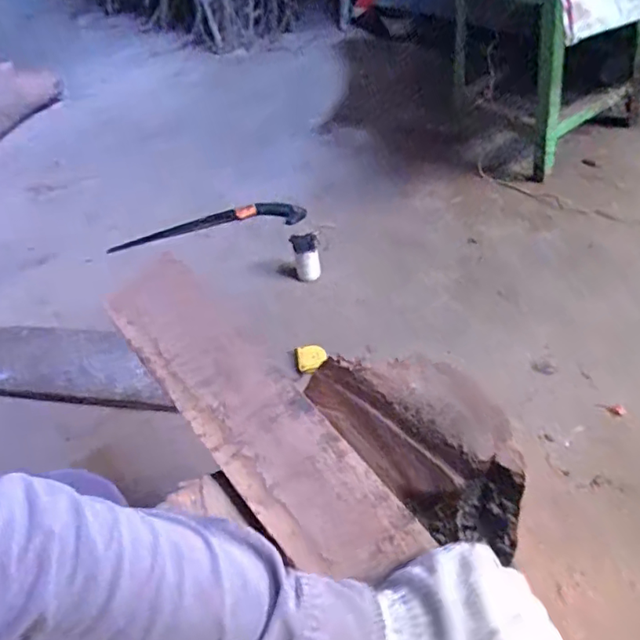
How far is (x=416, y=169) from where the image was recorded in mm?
1509

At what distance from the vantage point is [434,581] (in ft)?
1.28

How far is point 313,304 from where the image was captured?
4.467 ft

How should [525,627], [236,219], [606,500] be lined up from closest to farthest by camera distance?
[525,627]
[606,500]
[236,219]

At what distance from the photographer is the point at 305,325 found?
4.566 ft

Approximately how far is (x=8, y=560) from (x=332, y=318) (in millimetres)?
1137

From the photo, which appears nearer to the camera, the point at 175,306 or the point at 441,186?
the point at 175,306

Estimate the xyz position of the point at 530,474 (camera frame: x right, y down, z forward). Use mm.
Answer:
(330, 242, 843)

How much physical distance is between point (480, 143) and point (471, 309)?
0.48 m

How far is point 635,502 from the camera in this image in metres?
0.82

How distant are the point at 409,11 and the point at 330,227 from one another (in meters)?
1.28

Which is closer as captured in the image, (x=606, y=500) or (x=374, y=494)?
(x=374, y=494)

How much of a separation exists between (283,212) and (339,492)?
1.05 metres

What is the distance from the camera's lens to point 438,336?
4.263 feet

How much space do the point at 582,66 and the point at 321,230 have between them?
76.0 cm

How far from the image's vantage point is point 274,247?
1303 mm

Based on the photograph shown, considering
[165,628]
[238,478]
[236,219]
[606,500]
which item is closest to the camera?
[165,628]

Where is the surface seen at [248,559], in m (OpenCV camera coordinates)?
(-0.048, 0.160, 0.359)

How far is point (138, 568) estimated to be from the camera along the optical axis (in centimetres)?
30.0

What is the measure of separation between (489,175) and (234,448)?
1139mm

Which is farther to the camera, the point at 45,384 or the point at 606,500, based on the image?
the point at 45,384

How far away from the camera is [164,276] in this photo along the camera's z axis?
4.210 feet

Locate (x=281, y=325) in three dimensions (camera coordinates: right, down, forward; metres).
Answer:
(-0.101, 0.013, 1.394)
